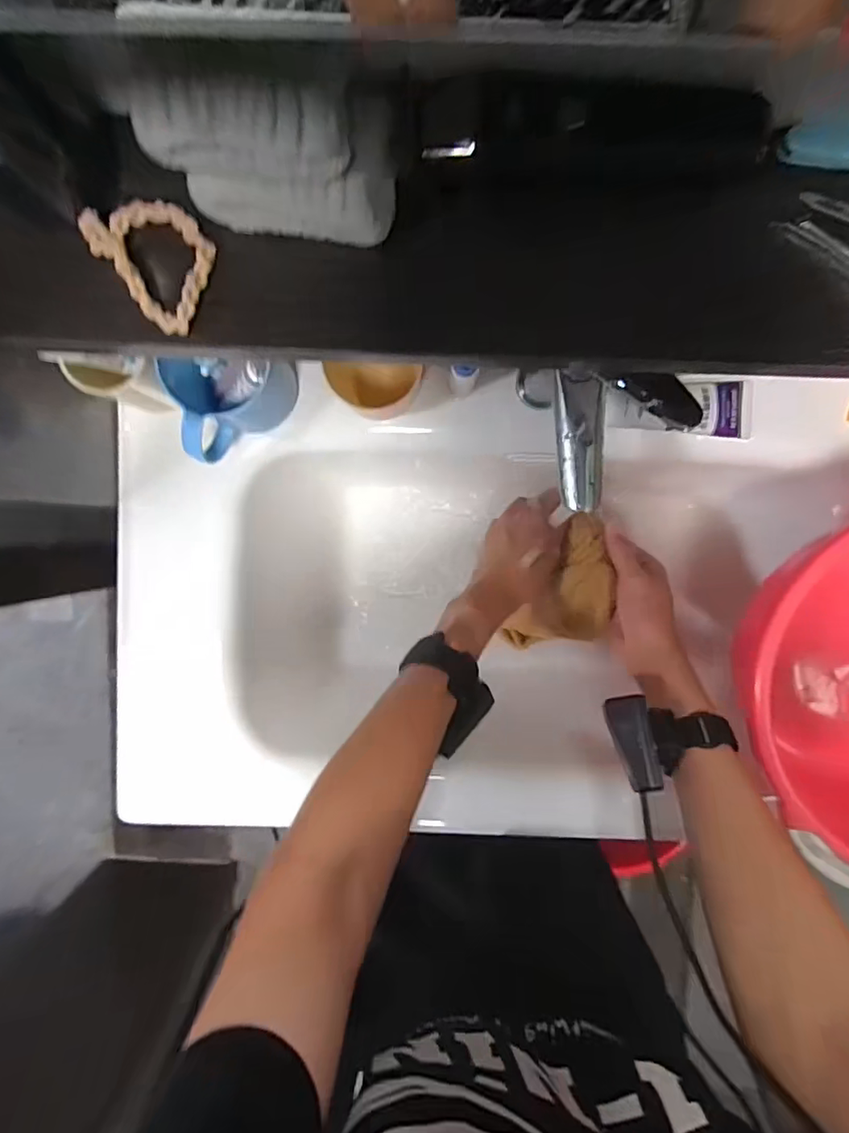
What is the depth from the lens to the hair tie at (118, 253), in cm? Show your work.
Edge pixels: (84, 209), (189, 334)
True size across the line of sight ≈ 7.3 cm
Size in pixels = √((189 − 84)² + (334 − 209)²) = 163 px
Focal length ≈ 540 px
Depth = focal length × true size / size in pixels = 540 × 7.3 / 163 = 24.2 cm
